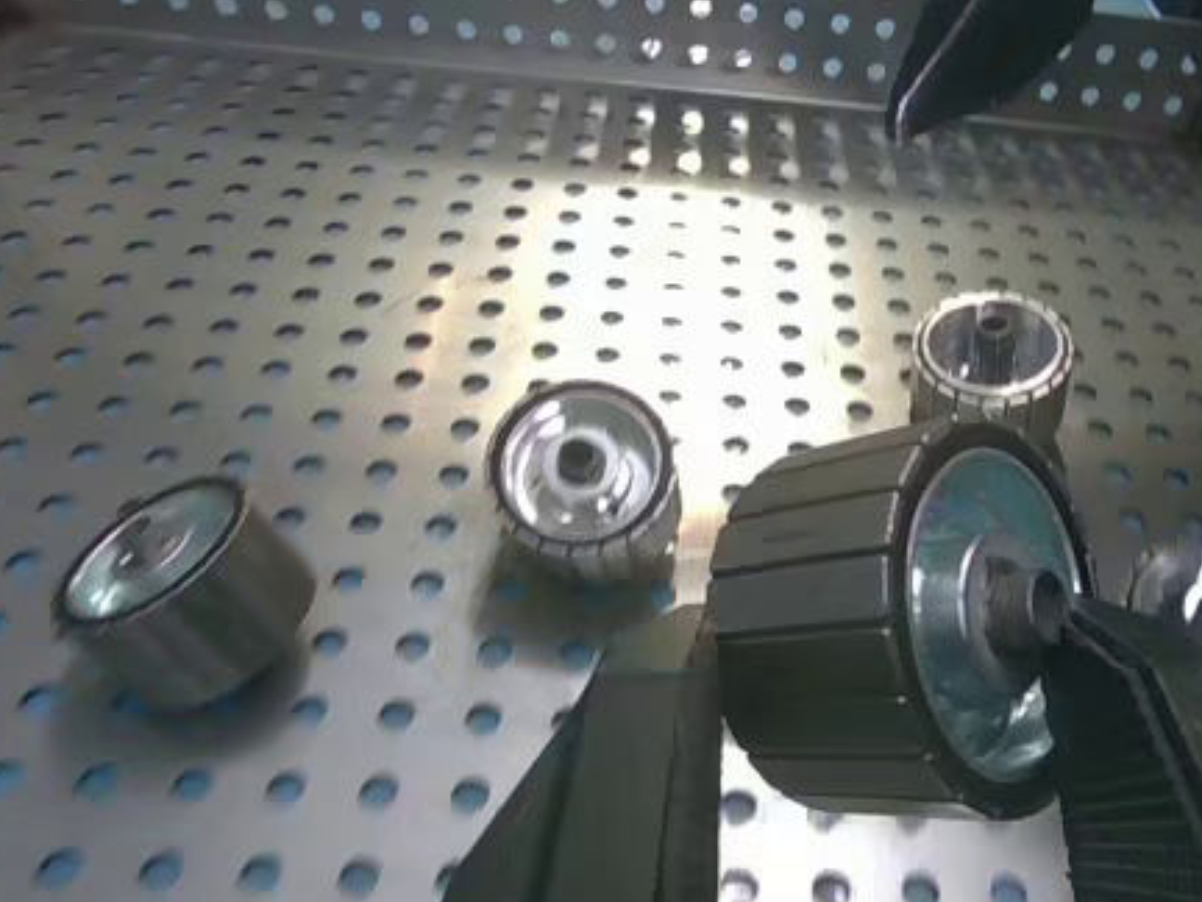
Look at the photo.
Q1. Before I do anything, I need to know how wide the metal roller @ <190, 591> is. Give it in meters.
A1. 0.033 m, roughly.

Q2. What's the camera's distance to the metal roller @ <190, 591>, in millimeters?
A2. 168 mm from the camera.

